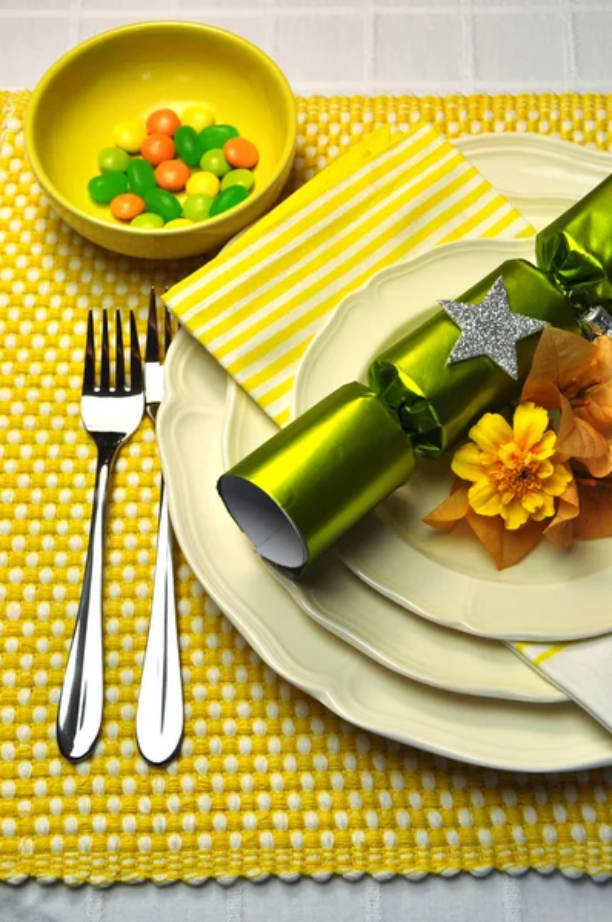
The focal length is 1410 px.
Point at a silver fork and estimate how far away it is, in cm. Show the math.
Position in the image: (163, 603)
Edge pixels: (154, 289), (159, 764)
Size in the image = √((159 - 154)² + (764 - 289)²) = 475 px
True size ≈ 18.2 cm
Distance = focal length · true size / size in the image = 1410 · 18.2 / 475 = 54.0 cm
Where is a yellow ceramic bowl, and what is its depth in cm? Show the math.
Position in the image: (146, 89)
Edge pixels: (26, 145), (294, 102)
Size in the image = √((294 - 26)² + (145 - 102)²) = 271 px
True size ≈ 12.6 cm
Distance = focal length · true size / size in the image = 1410 · 12.6 / 271 = 65.6 cm
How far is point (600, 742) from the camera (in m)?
0.506
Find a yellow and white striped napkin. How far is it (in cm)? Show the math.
Position in the image: (331, 252)
Edge pixels: (205, 344), (466, 160)
Size in the image = √((466 - 205)² + (344 - 160)²) = 319 px
True size ≈ 13.6 cm
Distance = focal length · true size / size in the image = 1410 · 13.6 / 319 = 60.1 cm
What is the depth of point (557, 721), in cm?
51.2
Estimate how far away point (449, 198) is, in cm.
61.1
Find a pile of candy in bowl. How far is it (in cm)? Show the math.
Position in the image: (174, 169)
Edge pixels: (88, 185), (257, 154)
Size in the image = √((257 - 88)² + (185 - 154)²) = 172 px
True size ≈ 7.8 cm
Distance = focal length · true size / size in the image = 1410 · 7.8 / 172 = 63.9 cm
